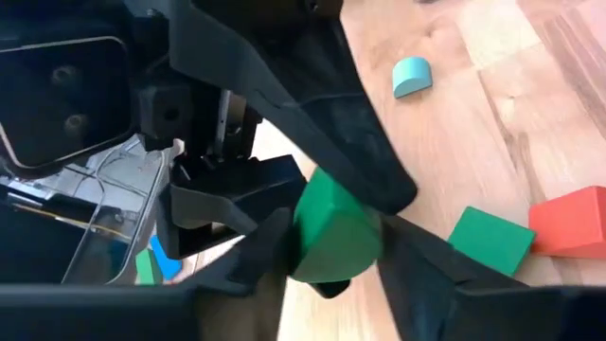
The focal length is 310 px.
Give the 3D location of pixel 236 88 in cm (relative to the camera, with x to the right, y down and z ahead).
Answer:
(-2.1, -2.5, 9.1)

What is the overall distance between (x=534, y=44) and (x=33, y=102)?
0.311 m

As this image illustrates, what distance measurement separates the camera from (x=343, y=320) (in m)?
0.227

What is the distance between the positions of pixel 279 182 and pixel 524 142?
176mm

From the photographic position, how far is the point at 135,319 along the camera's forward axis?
0.117ft

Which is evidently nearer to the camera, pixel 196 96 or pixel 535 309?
pixel 535 309

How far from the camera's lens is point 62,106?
0.106 m

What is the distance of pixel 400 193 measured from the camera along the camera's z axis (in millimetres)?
76

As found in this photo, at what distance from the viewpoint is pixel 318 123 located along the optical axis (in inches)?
3.09

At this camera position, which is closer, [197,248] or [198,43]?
[198,43]

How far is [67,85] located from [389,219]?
0.382 feet

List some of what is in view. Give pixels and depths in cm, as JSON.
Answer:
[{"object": "green block", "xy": [330, 232], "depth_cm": 7.9}]

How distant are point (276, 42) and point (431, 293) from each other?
0.274ft

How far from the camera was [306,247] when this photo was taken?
8.5 cm

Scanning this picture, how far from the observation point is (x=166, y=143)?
0.137 metres

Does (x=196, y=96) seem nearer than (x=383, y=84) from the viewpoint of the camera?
Yes

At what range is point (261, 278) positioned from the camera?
63 millimetres

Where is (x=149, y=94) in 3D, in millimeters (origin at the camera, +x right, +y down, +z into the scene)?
(-59, -30, 115)
